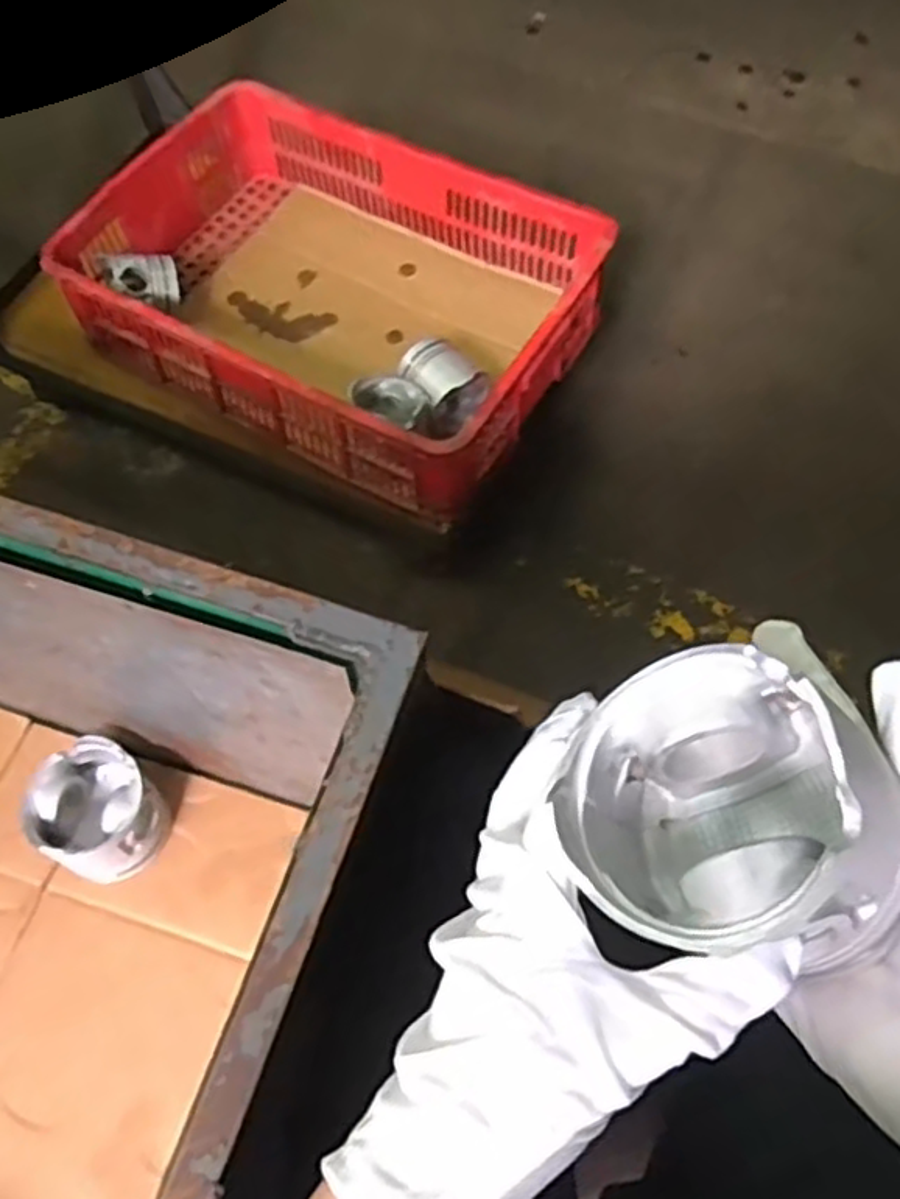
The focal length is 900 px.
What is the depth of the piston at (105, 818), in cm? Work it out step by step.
Opposite edges: (40, 765), (153, 855)
Real span ≈ 11.8 cm
Span in pixels = √((153 − 40)² + (855 − 765)²) = 144 px
Depth = focal length × real span / span in pixels = 900 × 11.8 / 144 = 73.8 cm
